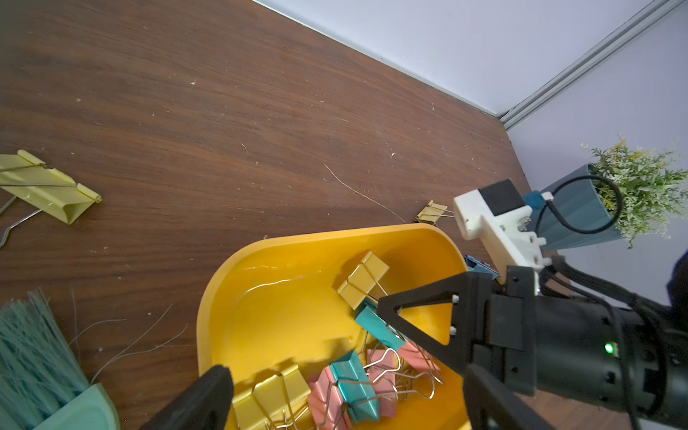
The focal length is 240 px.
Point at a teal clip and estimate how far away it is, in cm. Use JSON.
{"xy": [359, 395], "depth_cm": 19.8}
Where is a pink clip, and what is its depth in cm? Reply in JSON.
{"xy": [321, 386], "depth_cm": 19.2}
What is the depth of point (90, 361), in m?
0.151
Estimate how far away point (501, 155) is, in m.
0.579
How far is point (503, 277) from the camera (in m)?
0.185
